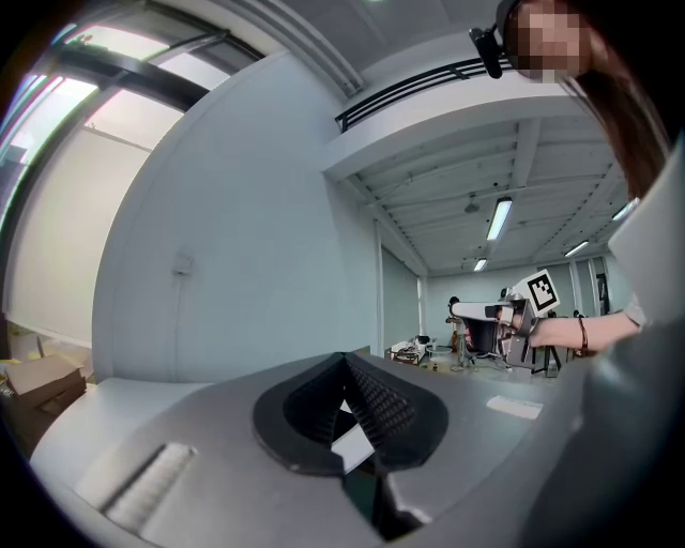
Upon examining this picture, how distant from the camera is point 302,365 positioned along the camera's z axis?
0.087 m

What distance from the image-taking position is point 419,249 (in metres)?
3.712

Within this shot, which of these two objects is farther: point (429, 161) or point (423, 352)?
point (423, 352)

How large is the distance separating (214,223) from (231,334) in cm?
57.4

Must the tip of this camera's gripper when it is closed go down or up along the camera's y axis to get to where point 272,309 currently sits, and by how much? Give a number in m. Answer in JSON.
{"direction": "down", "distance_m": 0.171}

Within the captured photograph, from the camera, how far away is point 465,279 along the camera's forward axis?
14.904ft

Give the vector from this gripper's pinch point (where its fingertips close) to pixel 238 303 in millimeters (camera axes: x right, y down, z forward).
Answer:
(-542, 110, 630)

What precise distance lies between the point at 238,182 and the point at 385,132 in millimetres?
1193

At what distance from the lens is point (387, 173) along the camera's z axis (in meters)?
1.737

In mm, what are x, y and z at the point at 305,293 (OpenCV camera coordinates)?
(-253, 154, 1111)

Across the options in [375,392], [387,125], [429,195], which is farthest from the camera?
[429,195]

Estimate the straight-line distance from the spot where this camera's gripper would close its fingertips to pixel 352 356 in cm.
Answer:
1.1

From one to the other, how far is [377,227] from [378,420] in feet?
7.788

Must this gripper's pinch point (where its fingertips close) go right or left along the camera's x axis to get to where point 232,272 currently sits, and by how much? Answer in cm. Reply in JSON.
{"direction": "left", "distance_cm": 57.0}

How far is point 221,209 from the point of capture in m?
0.708

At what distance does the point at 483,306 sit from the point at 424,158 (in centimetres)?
195.4

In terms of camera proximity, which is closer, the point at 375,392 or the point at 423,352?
the point at 375,392

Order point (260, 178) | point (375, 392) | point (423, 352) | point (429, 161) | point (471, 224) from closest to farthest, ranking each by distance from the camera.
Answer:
point (375, 392)
point (260, 178)
point (429, 161)
point (471, 224)
point (423, 352)

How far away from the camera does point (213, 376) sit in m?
0.559

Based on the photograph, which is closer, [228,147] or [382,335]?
[228,147]

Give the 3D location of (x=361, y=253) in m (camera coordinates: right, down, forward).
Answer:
(0.227, -0.218, 1.828)

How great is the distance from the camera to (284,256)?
1.010 m

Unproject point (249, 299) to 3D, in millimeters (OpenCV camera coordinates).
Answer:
(-495, 147, 794)

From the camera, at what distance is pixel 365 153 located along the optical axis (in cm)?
122.0

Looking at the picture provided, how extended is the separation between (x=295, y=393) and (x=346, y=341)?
1.460m

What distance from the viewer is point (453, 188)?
176.4cm

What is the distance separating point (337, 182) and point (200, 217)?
1.390m
